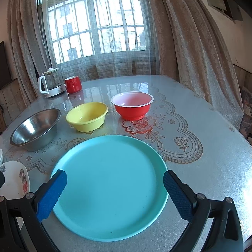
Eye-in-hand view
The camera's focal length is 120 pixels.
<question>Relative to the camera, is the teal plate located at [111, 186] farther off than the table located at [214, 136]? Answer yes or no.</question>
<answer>no</answer>
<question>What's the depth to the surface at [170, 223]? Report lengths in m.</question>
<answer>around 0.114 metres</answer>
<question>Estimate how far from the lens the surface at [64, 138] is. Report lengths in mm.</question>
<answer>around 283 millimetres</answer>
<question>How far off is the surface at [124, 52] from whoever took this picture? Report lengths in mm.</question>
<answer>around 945 millimetres</answer>
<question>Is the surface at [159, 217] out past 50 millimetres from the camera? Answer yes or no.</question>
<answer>yes</answer>
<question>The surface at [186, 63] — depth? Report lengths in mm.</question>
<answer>around 728 millimetres</answer>
